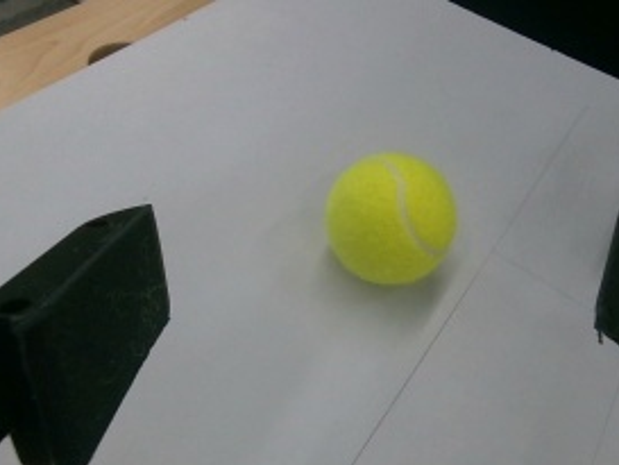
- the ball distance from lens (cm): 22.4
